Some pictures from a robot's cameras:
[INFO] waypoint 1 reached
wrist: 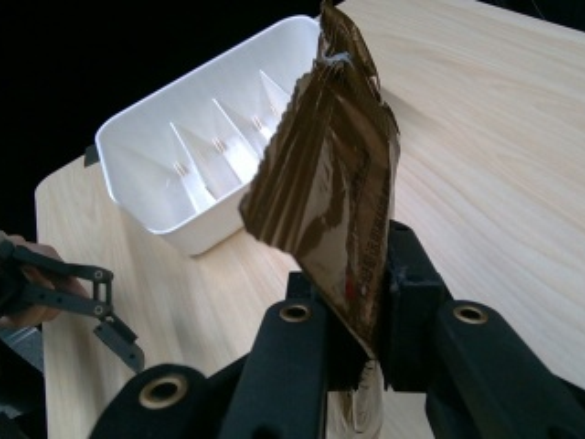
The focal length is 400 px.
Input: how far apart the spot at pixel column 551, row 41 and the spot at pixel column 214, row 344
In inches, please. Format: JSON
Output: {"estimate_in": 17.2}
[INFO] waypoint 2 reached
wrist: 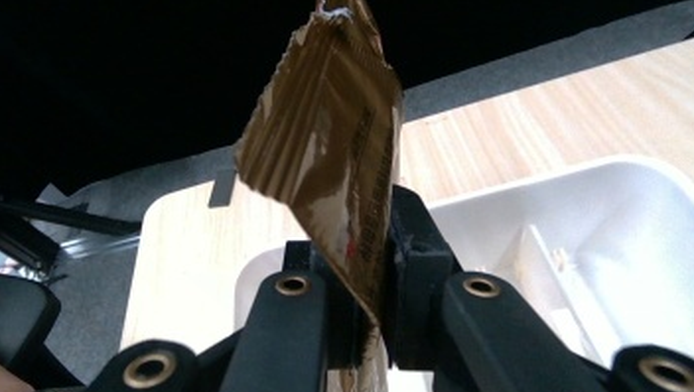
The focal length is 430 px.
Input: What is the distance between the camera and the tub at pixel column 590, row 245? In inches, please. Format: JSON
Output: {"estimate_in": 11.0}
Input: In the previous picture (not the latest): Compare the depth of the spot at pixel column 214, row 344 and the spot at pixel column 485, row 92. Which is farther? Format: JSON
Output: {"estimate": "spot at pixel column 485, row 92"}
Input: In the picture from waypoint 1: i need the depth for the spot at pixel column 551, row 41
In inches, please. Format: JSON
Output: {"estimate_in": 15.3}
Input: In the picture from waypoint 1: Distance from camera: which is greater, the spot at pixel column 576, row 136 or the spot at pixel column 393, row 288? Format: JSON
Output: {"estimate": "spot at pixel column 576, row 136"}
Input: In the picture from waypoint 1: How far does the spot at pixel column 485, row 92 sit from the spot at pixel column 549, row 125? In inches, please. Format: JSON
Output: {"estimate_in": 2.9}
